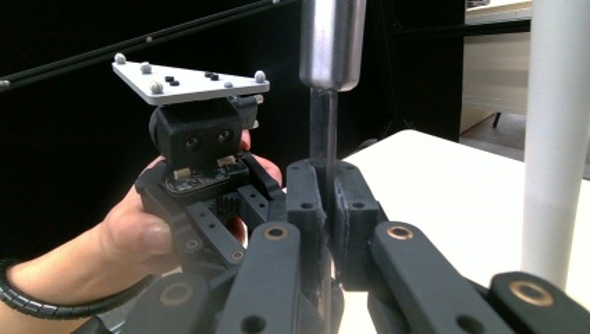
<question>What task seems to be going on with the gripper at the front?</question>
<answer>Gripping a tool by its shaft</answer>
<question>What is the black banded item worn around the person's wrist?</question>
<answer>A bracelet</answer>
<question>How far is the spot located at (333,42) from the surface at (226,199)?</question>
<answer>around 123 millimetres</answer>
<question>Farther one, the spot located at (333,42) or the surface at (167,184)?</question>
<answer>the surface at (167,184)</answer>
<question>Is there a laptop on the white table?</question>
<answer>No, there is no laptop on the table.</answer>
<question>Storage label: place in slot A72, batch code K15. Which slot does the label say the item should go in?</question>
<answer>The label says it should go in slot A72.</answer>
